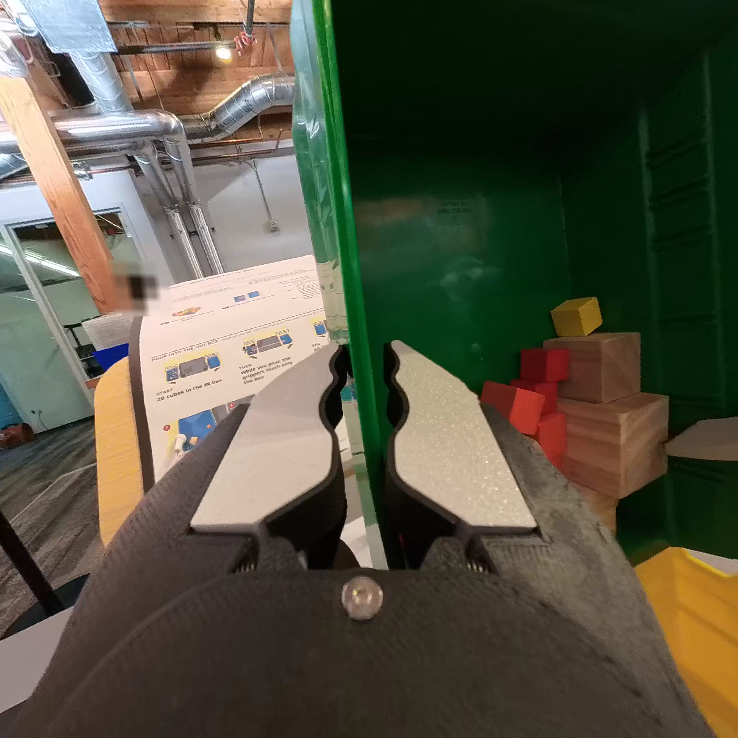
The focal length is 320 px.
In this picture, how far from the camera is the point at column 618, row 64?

Close to 17.4 cm.

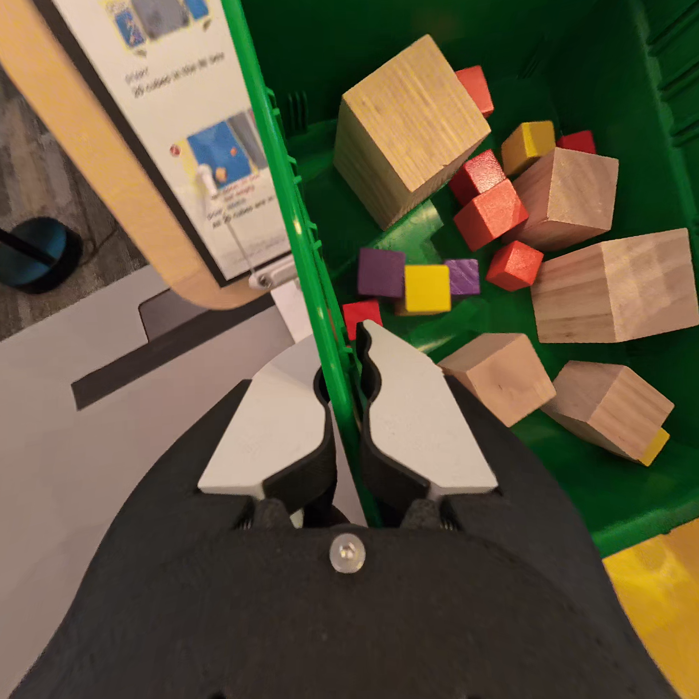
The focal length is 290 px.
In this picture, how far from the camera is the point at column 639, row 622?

Close to 29.3 cm.

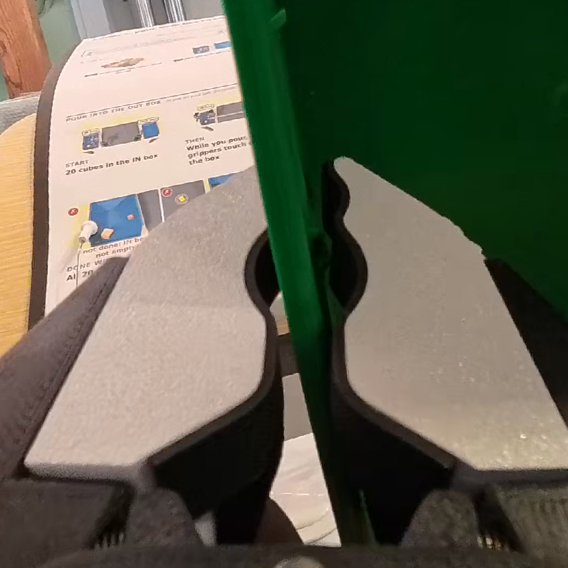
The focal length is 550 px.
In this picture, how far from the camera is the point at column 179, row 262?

Close to 9.5 cm.

